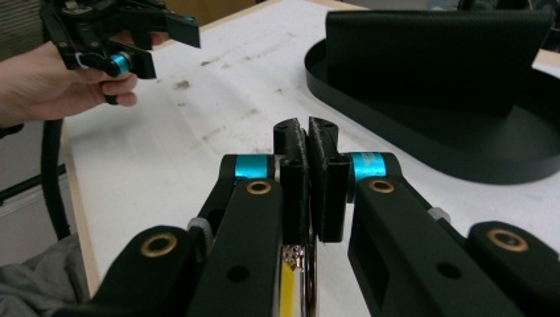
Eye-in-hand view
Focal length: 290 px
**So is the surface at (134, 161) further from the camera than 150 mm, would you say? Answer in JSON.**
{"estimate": true}

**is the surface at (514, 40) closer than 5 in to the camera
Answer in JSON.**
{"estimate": false}

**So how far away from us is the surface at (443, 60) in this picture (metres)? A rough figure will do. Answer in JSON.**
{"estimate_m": 0.27}

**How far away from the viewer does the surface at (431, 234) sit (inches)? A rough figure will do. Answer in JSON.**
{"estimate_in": 2}

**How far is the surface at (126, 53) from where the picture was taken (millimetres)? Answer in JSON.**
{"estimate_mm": 236}

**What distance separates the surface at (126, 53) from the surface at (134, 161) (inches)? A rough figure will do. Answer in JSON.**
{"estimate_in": 5}

